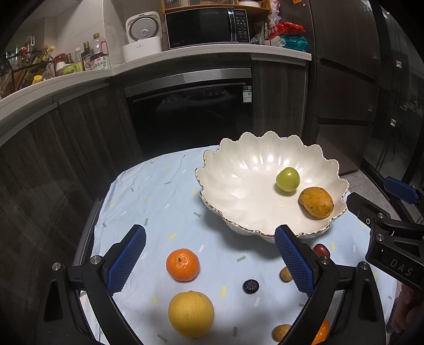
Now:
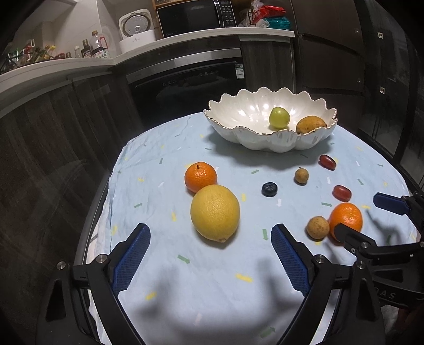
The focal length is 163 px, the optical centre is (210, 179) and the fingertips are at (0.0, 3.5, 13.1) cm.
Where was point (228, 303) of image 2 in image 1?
out of view
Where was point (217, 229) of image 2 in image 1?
[189, 334]
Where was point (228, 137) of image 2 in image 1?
[219, 217]
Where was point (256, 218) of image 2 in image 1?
[230, 315]
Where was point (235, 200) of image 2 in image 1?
[210, 312]
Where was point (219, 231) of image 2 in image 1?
[191, 333]
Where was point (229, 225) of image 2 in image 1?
[200, 333]
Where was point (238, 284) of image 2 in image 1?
out of view
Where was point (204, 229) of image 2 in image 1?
[179, 330]
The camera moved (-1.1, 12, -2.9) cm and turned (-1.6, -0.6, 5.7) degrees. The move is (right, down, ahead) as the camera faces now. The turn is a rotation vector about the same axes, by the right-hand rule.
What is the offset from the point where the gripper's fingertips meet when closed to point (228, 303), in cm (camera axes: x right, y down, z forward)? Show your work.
In image 1: out of view, so can't triangulate
Depth ≈ 11.8 cm
Right of the camera ≈ 1.7 cm
Down from the camera ≈ 11.4 cm
Offset = (right, down, depth) − fingertips = (1.7, 11.4, 11.8) − (0.0, 3.5, 13.1) = (1.7, 7.9, -1.3) cm
Would closing now pinch that exact spot? no
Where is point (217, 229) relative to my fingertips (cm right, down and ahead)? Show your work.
In image 1: (189, 334)
Lens distortion: too large to triangulate
Depth ≈ 14.9 cm
Right of the camera = (x − centre x) × depth / focal length = (217 − 210) × 14.9 / 163 = 0.6 cm
Down from the camera = (y − centre y) × depth / focal length = (229 − 179) × 14.9 / 163 = 4.6 cm
Offset = (right, down, depth) − fingertips = (0.6, 4.6, 14.9) − (0.0, 3.5, 13.1) = (0.6, 1.1, 1.8) cm
Would closing now pinch that exact spot? maybe
